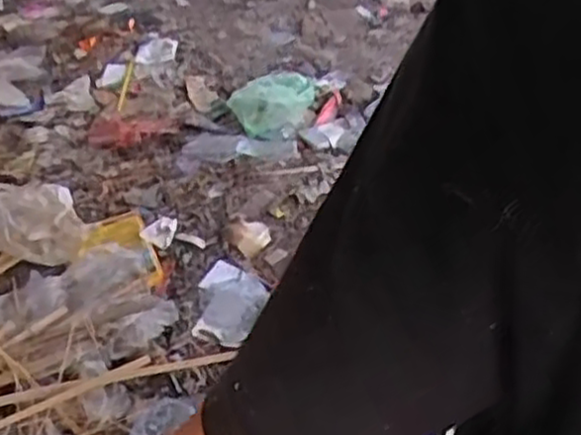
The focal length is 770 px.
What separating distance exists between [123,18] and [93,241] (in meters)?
0.77

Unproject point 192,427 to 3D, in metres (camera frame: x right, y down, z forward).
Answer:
(-0.044, 0.094, 0.347)

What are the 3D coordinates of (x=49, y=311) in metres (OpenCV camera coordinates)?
(-0.330, 0.130, 1.054)

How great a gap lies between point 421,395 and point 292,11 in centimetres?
151.7

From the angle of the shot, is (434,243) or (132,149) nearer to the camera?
(434,243)

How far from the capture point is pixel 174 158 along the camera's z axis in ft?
4.29

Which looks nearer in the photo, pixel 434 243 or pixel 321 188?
pixel 434 243

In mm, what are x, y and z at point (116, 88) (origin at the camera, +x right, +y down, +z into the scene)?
(-339, -251, 1499)

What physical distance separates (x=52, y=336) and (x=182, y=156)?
16.12 inches

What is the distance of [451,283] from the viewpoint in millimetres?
274

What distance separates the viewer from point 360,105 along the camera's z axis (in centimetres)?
139.6

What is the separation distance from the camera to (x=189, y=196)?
4.045 feet

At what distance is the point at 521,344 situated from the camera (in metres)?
0.30

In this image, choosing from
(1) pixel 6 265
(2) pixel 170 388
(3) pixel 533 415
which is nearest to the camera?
(3) pixel 533 415

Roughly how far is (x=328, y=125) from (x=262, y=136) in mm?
116

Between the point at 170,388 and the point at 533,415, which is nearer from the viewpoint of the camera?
the point at 533,415

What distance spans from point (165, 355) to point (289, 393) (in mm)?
720

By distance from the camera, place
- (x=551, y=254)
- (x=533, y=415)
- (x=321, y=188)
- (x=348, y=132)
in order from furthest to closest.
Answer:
(x=348, y=132)
(x=321, y=188)
(x=533, y=415)
(x=551, y=254)

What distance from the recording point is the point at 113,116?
1419mm

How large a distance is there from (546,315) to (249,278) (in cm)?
81.9

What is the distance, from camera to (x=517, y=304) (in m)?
0.29

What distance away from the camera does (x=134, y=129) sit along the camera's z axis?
137.2 cm

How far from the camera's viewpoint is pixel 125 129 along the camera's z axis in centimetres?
137.9
